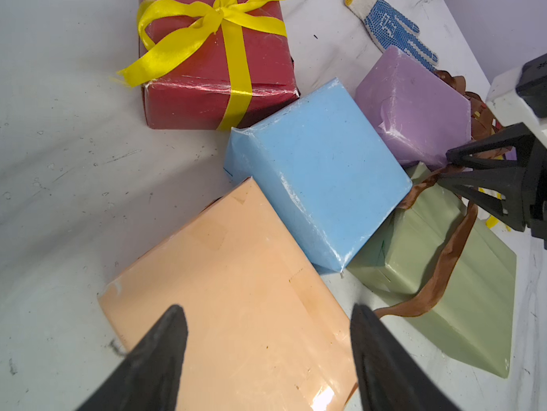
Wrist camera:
**How far must the jaws travel forward to reach the level of the tied yellow bow at 215,14?**
19.5 cm more.

**sideways move needed to align with the peach orange box at 228,296?**
Around 3.1 cm to the left.

**up or down, tool frame, gripper line to the tied yellow bow at 215,14, how far**
9.3 cm up relative to the gripper axis.

**To get my fingers lined up with the tied yellow bow at 215,14, which way and how far do I move sideways?**
Approximately 4.9 cm to the left.

